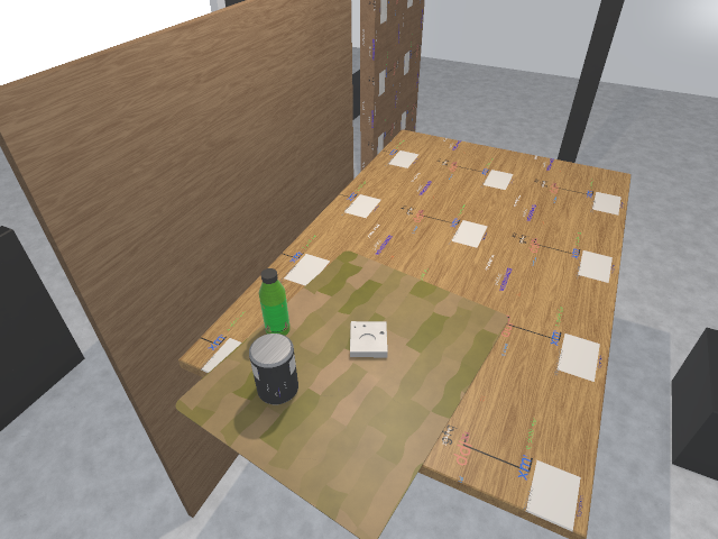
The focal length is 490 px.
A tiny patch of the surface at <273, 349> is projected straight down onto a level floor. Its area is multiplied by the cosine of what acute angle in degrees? 0
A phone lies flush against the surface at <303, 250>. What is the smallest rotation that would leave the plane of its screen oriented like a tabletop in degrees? 0
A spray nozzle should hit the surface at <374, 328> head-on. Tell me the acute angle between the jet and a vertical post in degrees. 1
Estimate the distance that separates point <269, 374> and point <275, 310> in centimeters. 16
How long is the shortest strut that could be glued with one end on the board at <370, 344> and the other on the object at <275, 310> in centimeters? 12
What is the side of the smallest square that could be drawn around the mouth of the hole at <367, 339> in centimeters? 3
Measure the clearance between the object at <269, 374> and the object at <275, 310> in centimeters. 9
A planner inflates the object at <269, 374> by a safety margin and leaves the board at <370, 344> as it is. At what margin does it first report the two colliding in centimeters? 11
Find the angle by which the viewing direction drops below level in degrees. 40
